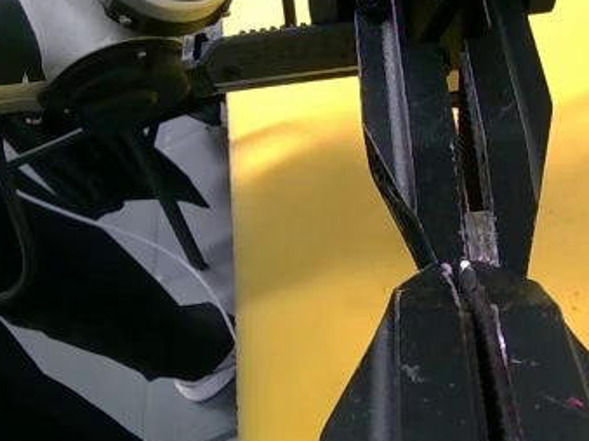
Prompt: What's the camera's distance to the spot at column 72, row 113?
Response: 11.6 inches

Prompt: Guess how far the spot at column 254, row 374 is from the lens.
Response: 12.0 inches

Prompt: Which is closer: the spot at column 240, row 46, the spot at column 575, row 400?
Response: the spot at column 575, row 400

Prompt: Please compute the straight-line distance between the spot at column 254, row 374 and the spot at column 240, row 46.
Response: 6.9 inches

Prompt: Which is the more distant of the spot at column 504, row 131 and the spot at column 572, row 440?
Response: the spot at column 504, row 131

